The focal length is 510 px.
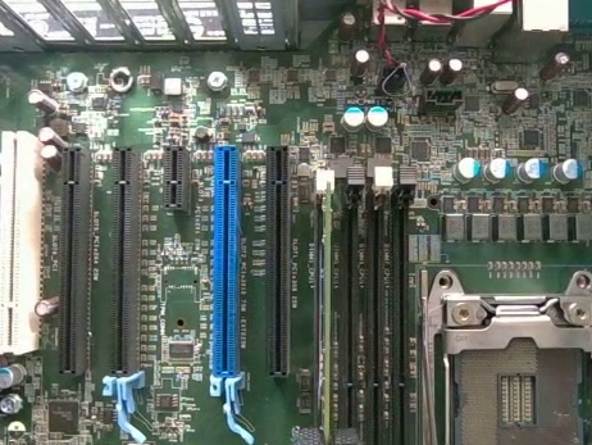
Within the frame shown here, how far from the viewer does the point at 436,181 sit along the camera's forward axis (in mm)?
207

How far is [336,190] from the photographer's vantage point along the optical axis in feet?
0.662

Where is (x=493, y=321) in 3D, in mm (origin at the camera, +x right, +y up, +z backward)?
(77, -38, -193)

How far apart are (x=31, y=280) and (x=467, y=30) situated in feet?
0.642

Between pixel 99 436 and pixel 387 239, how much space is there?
14.1 cm

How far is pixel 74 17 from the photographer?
0.193 meters

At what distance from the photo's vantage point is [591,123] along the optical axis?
0.684 ft

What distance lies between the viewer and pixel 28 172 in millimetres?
200

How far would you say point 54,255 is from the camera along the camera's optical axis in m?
0.206

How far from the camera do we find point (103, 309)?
203 mm

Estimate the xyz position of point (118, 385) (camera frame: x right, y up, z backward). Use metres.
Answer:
(-0.067, -0.061, -0.186)

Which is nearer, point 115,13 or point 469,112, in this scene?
point 115,13

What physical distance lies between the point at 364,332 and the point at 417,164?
71 mm

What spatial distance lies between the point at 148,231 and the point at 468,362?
0.139m

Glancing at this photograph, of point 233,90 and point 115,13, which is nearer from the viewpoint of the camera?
point 115,13

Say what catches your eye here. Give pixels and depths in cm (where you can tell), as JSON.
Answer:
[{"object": "cpu socket", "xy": [517, 385], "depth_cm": 19.5}, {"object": "ram", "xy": [327, 314]}]

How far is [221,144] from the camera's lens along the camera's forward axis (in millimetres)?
210
